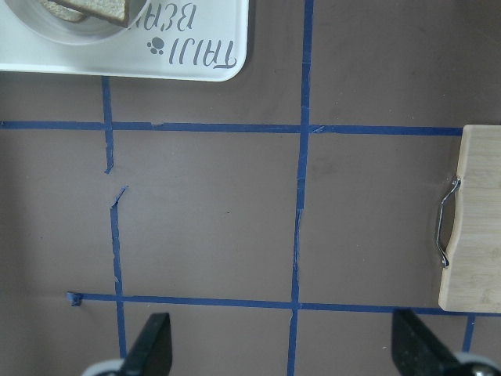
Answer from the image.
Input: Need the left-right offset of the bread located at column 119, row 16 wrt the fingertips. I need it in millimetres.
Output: left 151
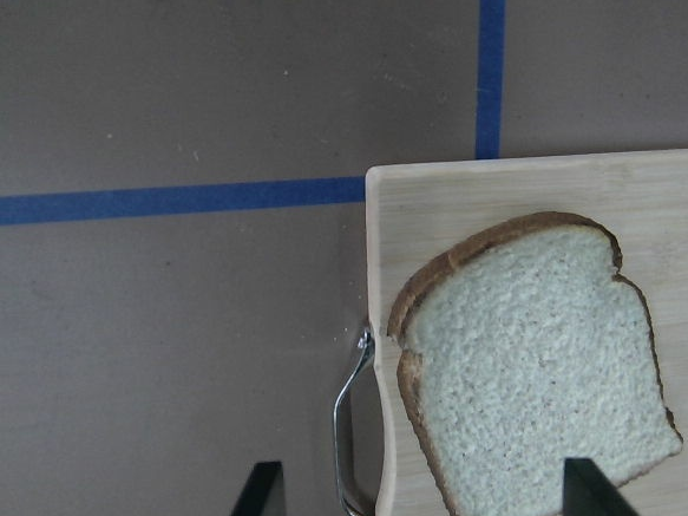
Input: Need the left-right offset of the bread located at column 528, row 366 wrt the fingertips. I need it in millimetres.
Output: right 47
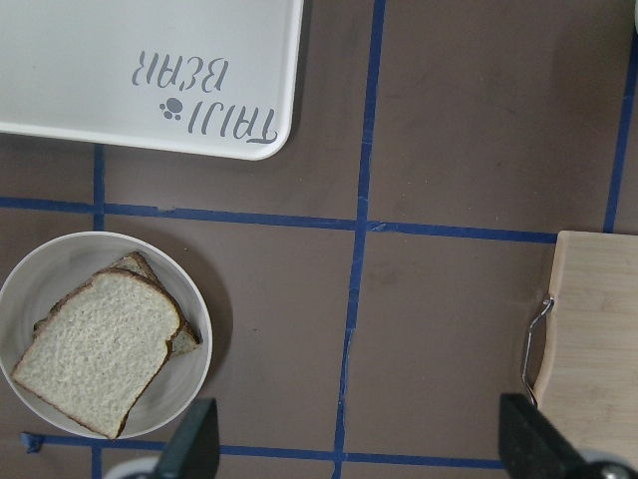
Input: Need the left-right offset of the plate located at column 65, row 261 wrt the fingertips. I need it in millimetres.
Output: left 251
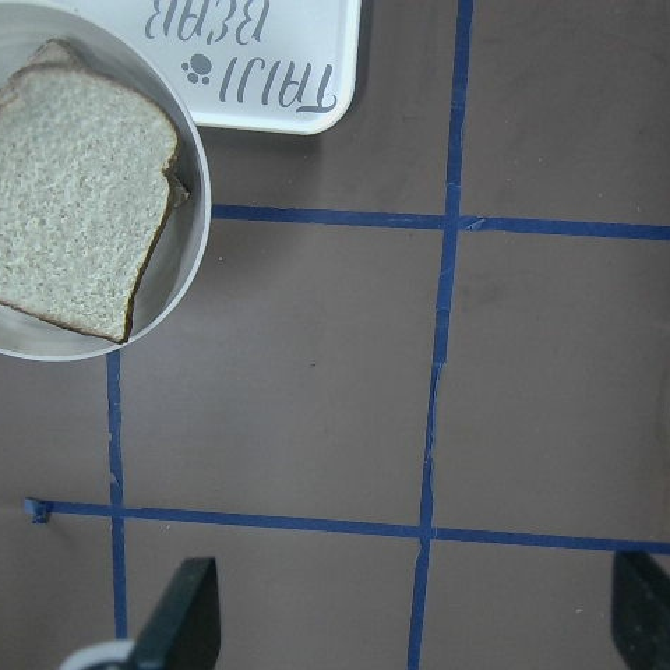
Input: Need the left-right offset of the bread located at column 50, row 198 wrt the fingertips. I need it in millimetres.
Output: left 160
